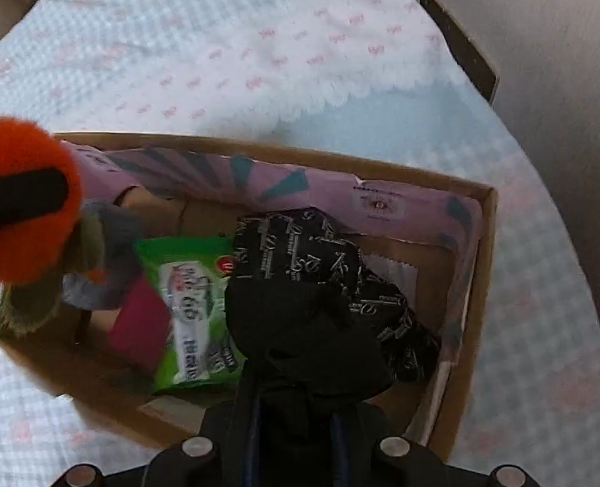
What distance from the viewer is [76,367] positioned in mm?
234

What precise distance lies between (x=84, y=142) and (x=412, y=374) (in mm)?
278

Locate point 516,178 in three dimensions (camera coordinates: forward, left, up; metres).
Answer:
(0.268, -0.173, 0.055)

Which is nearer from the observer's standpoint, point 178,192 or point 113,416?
point 113,416

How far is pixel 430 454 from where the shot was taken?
6.9 cm

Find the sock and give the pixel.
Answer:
(304, 338)

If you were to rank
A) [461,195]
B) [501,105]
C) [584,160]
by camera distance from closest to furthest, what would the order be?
[461,195]
[584,160]
[501,105]

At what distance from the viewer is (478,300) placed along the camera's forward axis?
14.5 centimetres

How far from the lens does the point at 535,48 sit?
34.3 centimetres

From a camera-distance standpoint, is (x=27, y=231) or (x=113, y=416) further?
(x=113, y=416)

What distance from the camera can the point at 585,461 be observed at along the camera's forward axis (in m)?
0.191

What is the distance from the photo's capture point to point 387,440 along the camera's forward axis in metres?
0.076

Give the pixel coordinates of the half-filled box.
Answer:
(472,288)

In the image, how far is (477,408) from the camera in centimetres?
22.5

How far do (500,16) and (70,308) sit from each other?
0.589 metres

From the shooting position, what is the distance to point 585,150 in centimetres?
32.4

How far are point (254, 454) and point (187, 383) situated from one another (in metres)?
0.158

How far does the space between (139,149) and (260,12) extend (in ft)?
0.803

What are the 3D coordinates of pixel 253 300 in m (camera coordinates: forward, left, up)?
(0.111, 0.014, -0.017)
